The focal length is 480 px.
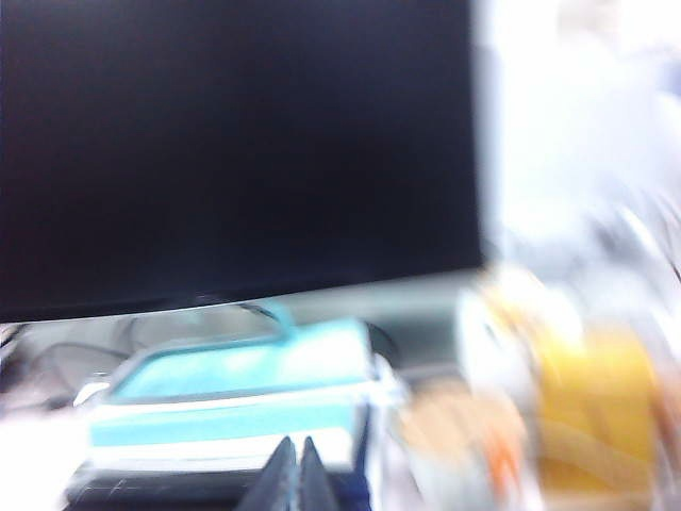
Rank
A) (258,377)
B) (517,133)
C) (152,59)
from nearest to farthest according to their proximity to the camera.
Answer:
(152,59), (258,377), (517,133)

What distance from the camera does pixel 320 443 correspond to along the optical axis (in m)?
0.426

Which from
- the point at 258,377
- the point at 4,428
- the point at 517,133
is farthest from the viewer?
the point at 4,428

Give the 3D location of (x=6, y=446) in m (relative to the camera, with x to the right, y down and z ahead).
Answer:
(-0.454, 0.257, 0.644)

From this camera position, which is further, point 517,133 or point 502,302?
point 517,133

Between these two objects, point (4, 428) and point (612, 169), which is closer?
point (612, 169)

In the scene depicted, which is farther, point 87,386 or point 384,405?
point 87,386

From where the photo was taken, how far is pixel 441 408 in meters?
0.427

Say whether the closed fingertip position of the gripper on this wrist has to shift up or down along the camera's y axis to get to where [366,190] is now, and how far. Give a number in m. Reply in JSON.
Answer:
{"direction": "up", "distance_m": 0.095}

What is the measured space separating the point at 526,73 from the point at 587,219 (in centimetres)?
19.5

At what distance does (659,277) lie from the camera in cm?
53.0

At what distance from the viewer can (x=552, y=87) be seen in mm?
576

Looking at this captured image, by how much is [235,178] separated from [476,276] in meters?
0.242

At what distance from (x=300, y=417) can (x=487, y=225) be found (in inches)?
9.60

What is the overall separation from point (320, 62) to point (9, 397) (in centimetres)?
68.2

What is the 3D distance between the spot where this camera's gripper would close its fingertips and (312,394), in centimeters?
35.6

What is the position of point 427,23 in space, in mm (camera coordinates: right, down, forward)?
(70, -199, 420)

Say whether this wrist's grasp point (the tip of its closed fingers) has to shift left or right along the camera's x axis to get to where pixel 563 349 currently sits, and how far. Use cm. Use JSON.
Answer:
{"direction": "right", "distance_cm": 18.3}

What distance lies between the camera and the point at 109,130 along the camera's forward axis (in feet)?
1.438

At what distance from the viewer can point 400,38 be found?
1.382 feet

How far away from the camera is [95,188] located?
1.478 feet

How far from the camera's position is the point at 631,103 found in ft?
1.886

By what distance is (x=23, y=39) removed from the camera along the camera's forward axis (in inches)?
16.87

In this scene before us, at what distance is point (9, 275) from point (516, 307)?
49.1cm

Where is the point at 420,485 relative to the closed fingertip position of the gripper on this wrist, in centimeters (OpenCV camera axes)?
(6.9, 15.1, 30.0)

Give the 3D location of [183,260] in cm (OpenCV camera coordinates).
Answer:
(-15.5, 0.6, 46.2)

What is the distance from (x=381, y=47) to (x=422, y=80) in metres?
0.046
